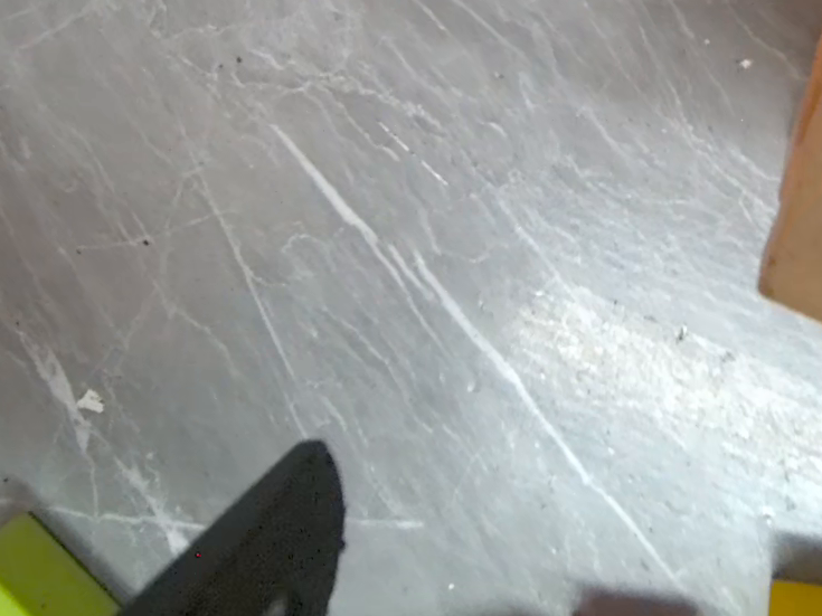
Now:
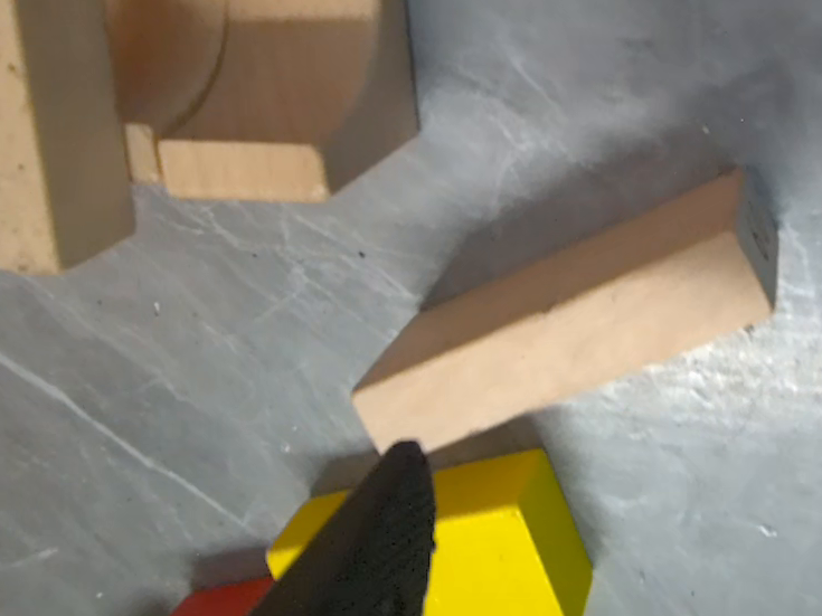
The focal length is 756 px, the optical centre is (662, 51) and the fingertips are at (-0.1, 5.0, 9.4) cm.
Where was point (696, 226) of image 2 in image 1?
out of view
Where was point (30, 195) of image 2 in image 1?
out of view
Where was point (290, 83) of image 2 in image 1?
out of view
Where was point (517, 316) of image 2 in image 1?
out of view
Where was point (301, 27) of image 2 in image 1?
out of view
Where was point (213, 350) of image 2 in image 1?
[732, 396]
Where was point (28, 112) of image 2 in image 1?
out of view
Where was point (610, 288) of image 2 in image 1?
out of view
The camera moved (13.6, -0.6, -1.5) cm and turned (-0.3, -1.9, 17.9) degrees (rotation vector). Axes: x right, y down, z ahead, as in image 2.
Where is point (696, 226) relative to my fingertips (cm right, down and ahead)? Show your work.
In image 1: out of view, so can't triangulate
Depth ≈ 11.9 cm
Right of the camera ≈ 0.5 cm
Down from the camera ≈ 2.6 cm
From the fingertips = (right, down, depth) − fingertips = (0.5, 2.6, 11.9) − (-0.1, 5.0, 9.4) = (0.6, -2.4, 2.5) cm
Between the fingers? no
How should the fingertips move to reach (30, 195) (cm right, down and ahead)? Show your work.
In image 1: out of view, so can't triangulate
Depth ≈ 10.8 cm
Right of the camera ≈ -9.0 cm
Down from the camera ≈ 1.9 cm
From the fingertips = (right, down, depth) − fingertips = (-9.0, 1.9, 10.8) − (-0.1, 5.0, 9.4) = (-8.9, -3.1, 1.4) cm
Between the fingers? no
